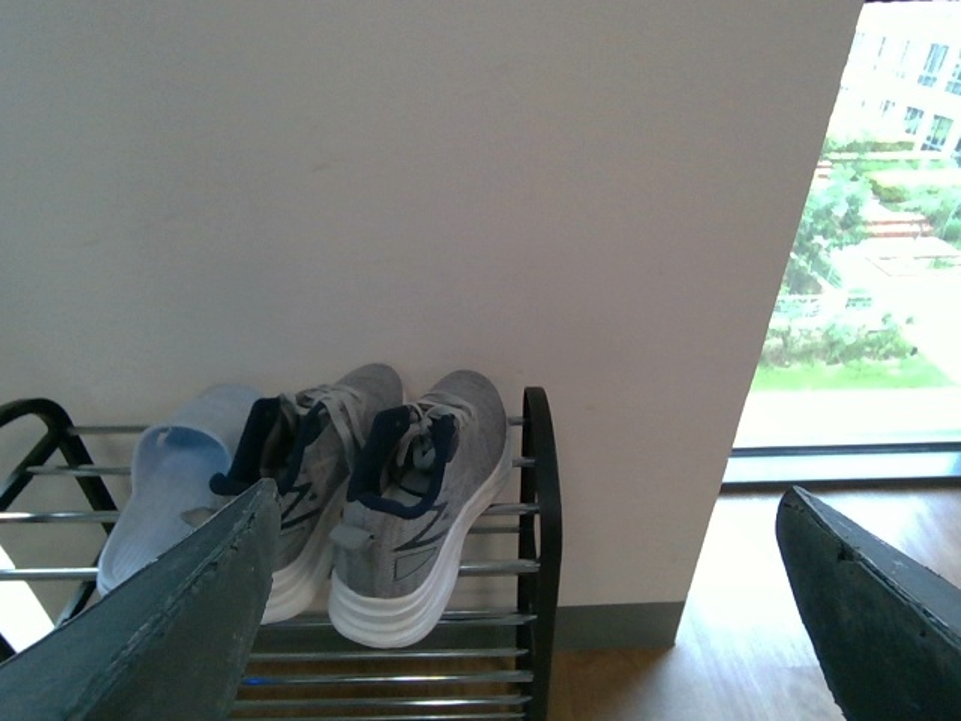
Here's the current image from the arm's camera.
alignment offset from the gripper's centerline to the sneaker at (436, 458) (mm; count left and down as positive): +42, +211
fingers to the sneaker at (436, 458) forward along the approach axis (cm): 27
